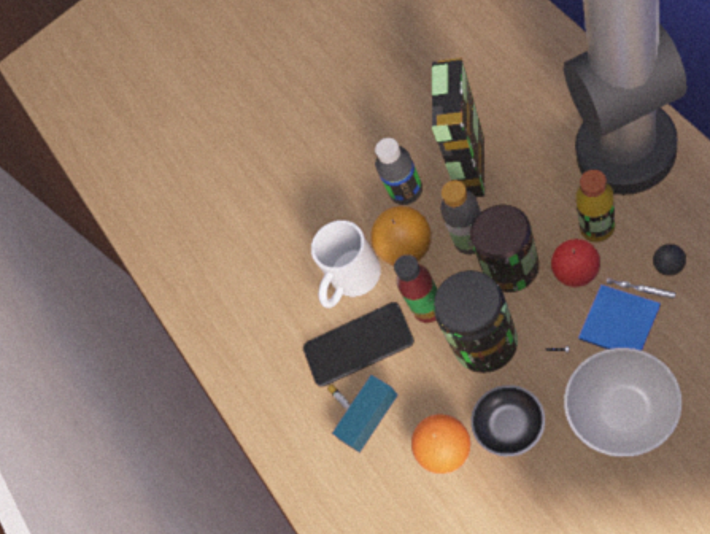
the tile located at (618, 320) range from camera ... 116.1 centimetres
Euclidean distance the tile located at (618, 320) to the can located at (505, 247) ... 17.3 centimetres
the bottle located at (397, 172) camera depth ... 125.6 centimetres
